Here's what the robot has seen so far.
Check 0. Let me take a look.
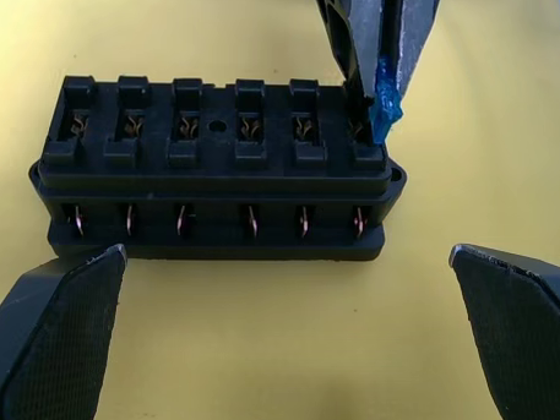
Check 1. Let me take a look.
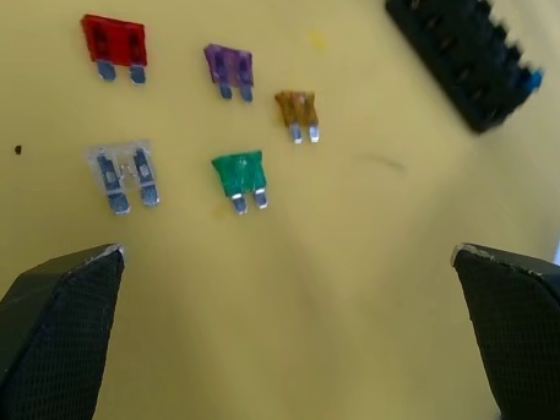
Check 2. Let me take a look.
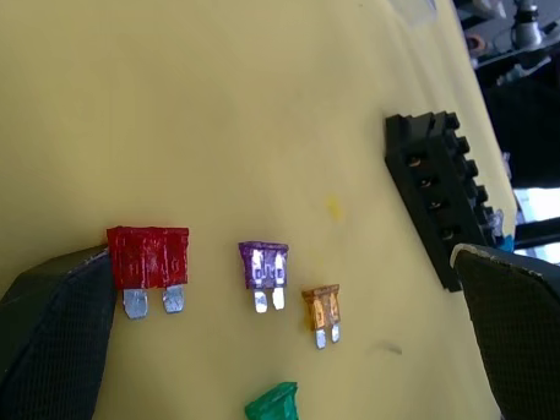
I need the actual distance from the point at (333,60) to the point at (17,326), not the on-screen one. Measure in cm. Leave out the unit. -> 20.0
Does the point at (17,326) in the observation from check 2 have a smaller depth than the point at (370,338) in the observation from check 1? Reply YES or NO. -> YES
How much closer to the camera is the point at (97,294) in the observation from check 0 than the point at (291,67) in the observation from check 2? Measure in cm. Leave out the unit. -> 10.8
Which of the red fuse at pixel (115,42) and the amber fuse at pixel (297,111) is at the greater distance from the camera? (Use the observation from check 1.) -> amber fuse
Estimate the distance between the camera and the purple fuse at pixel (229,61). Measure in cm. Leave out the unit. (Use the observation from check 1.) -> 17.4
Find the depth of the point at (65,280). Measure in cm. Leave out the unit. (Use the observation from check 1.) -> 7.1
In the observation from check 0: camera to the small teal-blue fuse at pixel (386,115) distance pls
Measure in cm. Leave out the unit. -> 11.9
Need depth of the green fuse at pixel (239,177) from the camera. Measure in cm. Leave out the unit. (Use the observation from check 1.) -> 15.6
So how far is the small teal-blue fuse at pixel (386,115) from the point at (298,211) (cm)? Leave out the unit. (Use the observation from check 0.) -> 3.4
